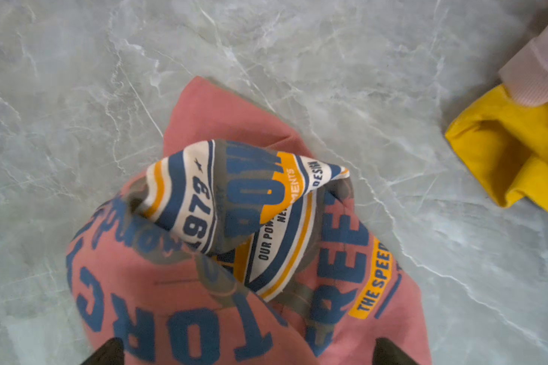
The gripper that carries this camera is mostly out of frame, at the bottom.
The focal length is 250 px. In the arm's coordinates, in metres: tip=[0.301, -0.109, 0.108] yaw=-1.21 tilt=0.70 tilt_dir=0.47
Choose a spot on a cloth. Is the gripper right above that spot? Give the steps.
Cloth: pixel (247, 233)
Where the gripper would land: (247, 349)
Error right in the picture ≈ 0.000 m
Error up in the picture ≈ 0.047 m
Picture right, in the arm's axes = (cos(yaw), sin(yaw)) = (cos(-1.21), sin(-1.21)) = (0.353, -0.936)
Picture up, in the arm's axes = (-sin(yaw), cos(yaw)) = (0.936, 0.353)
Move = error right × picture right + error up × picture up = 0.000 × (0.353, -0.936) + 0.047 × (0.936, 0.353) = (0.044, 0.017) m
New position = tip + move = (0.301, -0.109) + (0.044, 0.017) = (0.345, -0.092) m
Length of the move = √(0.044² + 0.017²) = 0.047 m
Lined up (within 0.02 m)? 0.047 ≥ 0.02, so no
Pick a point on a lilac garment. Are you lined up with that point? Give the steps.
Lilac garment: pixel (531, 73)
Where the gripper would land: (247, 349)
Error right in the picture ≈ 0.190 m
Error up in the picture ≈ 0.150 m
Picture right, in the arm's axes = (cos(yaw), sin(yaw)) = (cos(-1.21), sin(-1.21)) = (0.353, -0.936)
Picture up, in the arm's axes = (-sin(yaw), cos(yaw)) = (0.936, 0.353)
Move = error right × picture right + error up × picture up = 0.190 × (0.353, -0.936) + 0.150 × (0.936, 0.353) = (0.207, -0.125) m
New position = tip + move = (0.301, -0.109) + (0.207, -0.125) = (0.508, -0.234) m
Length of the move = √(0.207² + (-0.125)²) = 0.242 m
Lined up (within 0.02 m)? 0.242 ≥ 0.02, so no
